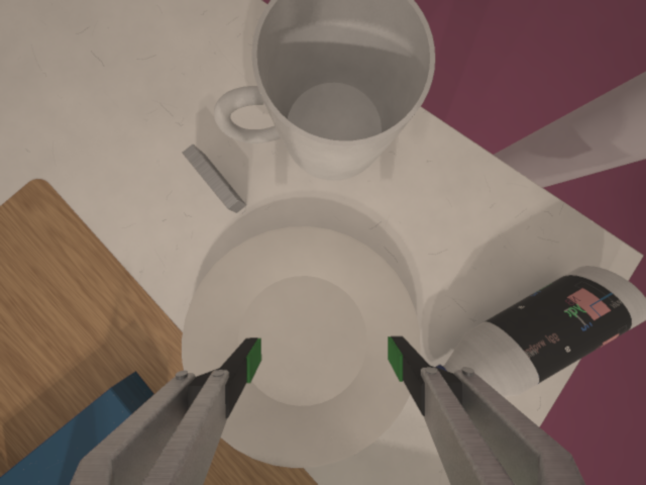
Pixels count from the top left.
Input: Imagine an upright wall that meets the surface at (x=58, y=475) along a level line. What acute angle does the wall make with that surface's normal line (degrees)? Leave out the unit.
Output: 0
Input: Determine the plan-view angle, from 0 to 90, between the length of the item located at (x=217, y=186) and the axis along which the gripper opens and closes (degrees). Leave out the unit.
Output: 51
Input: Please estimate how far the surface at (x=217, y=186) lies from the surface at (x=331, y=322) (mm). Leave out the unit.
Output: 143
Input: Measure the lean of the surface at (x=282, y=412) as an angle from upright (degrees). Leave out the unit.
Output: 67
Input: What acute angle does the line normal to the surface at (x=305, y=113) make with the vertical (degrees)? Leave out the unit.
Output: 0
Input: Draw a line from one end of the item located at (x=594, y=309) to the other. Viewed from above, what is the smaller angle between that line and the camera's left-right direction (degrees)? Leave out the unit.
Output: 29
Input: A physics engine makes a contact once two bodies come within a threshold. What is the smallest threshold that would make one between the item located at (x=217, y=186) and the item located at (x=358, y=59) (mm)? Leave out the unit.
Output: 28
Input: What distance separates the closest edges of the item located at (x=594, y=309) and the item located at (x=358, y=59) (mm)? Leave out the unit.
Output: 152
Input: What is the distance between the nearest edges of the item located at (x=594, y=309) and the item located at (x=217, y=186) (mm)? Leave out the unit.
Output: 197
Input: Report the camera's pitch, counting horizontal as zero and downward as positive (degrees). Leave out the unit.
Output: 88
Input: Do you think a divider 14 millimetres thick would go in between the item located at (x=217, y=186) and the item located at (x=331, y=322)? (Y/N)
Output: Y
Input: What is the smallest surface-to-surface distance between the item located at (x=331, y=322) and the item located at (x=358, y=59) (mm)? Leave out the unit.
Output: 42
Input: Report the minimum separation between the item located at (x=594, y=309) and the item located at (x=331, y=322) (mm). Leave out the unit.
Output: 6
